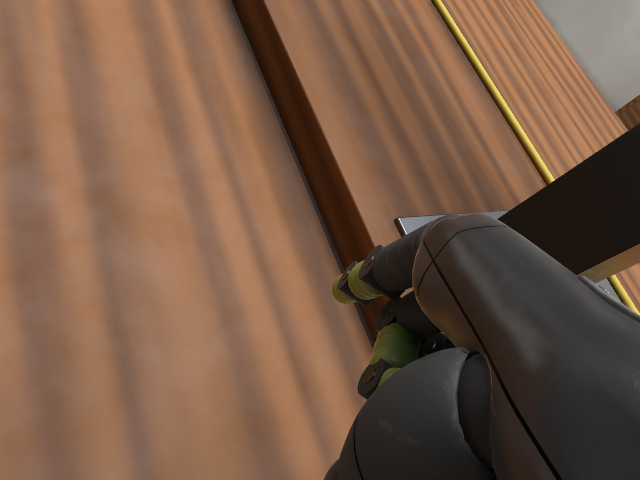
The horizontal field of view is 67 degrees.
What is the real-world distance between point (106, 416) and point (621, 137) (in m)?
0.320

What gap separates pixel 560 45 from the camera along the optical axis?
103.0 cm

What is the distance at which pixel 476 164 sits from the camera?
475 millimetres

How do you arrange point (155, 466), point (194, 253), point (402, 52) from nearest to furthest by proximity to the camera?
point (155, 466) → point (194, 253) → point (402, 52)

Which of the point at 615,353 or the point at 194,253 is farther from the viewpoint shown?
the point at 194,253

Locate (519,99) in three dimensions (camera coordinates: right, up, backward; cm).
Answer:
(30.7, 21.6, -74.0)

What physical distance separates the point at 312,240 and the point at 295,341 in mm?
84

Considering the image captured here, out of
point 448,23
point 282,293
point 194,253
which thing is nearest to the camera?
point 194,253

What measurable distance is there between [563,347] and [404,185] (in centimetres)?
32.0

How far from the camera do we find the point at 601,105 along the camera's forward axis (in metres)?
0.963

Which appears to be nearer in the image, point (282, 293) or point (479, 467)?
point (479, 467)

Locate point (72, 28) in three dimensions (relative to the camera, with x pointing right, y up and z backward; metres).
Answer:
(-0.177, 0.152, -0.345)

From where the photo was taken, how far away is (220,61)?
0.412 meters

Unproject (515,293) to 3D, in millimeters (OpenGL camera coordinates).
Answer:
(40, -11, -97)

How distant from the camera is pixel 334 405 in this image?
0.302m

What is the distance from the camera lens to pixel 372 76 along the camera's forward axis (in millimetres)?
454

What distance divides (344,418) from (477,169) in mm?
284

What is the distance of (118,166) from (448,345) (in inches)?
9.30

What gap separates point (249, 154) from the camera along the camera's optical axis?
1.228ft

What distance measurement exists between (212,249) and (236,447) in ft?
0.398

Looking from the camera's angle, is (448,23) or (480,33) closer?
(448,23)

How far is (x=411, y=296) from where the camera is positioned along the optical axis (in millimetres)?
175

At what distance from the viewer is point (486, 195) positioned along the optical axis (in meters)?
0.454
